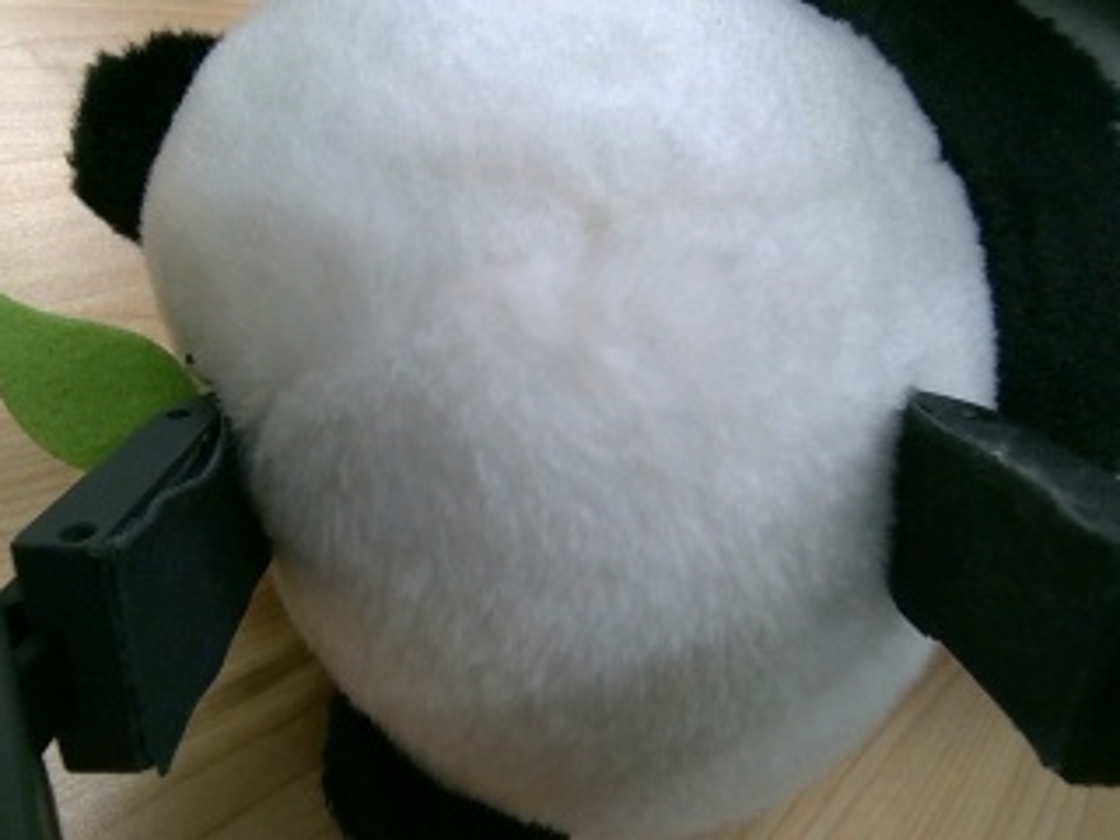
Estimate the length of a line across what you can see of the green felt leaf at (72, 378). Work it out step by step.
Physical size ≈ 2.0 cm
Opposite edges: (49, 451), (91, 324)
Size in the image = √((91 - 49)² + (451 - 324)²) = 134 px
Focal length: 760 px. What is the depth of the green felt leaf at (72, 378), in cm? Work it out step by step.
Depth = focal length × physical size / size in the image = 760 × 2.0 / 134 = 11.3 cm
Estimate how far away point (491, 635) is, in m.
0.080
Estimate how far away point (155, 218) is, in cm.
9.2
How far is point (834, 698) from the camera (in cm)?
9.0
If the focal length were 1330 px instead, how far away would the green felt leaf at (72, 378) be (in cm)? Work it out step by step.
Depth = focal length × physical size / size in the image = 1330 × 2.0 / 134 = 19.9 cm
